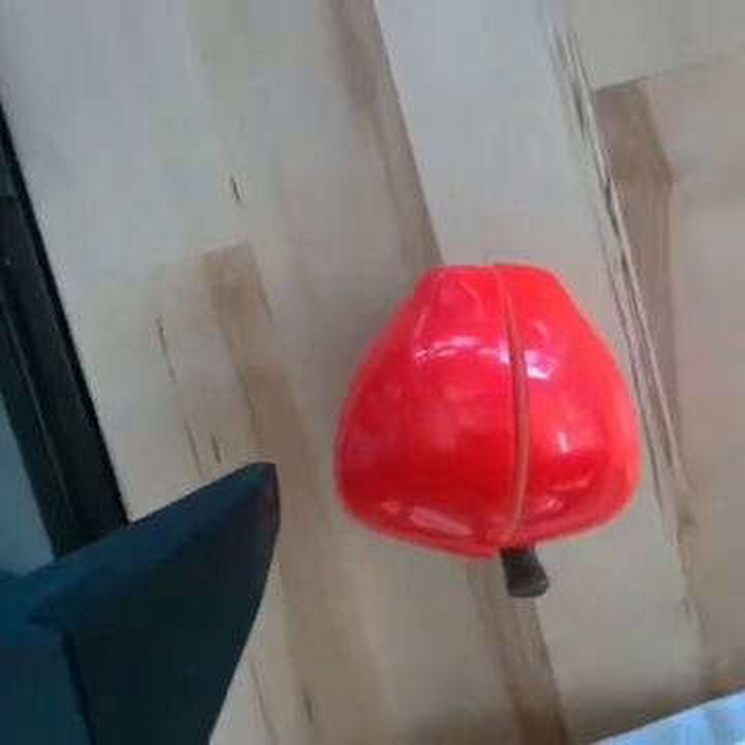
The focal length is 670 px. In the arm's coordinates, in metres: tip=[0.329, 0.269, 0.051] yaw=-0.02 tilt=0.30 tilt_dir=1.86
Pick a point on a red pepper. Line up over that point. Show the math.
Red pepper: at (487, 437)
Where the gripper would land: (517, 473)
Gap right in the image ~ -0.005 m
Gap up in the image ~ 0.006 m
Image right, in the arm's axes = (cos(yaw), sin(yaw)) = (cos(-0.02), sin(-0.02)) = (1.000, -0.020)
Image up, in the arm's axes = (-sin(yaw), cos(yaw)) = (0.020, 1.000)
Move = gap right * image right + gap up * image up = -0.005 * (1.000, -0.020) + 0.006 * (0.020, 1.000) = (-0.005, 0.006) m
New position = tip + move = (0.329, 0.269) + (-0.005, 0.006) = (0.324, 0.275) m
Distance to move = sqrt((-0.005)**2 + 0.006**2) = 0.008 m
Lined up to begin with (within 0.02 m)? 0.008 < 0.02, so yes
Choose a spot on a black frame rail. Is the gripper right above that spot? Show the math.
Black frame rail: at (23, 373)
Where the gripper would land: (517, 473)
Gap right in the image ~ -0.125 m
Gap up in the image ~ 0.014 m
Image right, in the arm's axes = (cos(yaw), sin(yaw)) = (cos(-0.02), sin(-0.02)) = (1.000, -0.020)
Image up, in the arm's axes = (-sin(yaw), cos(yaw)) = (0.020, 1.000)
Move = gap right * image right + gap up * image up = -0.125 * (1.000, -0.020) + 0.014 * (0.020, 1.000) = (-0.125, 0.017) m
New position = tip + move = (0.329, 0.269) + (-0.125, 0.017) = (0.204, 0.286) m
Distance to move = sqrt((-0.125)**2 + 0.017**2) = 0.126 m
Lined up (within 0.02 m)? 0.126 >= 0.02, so no
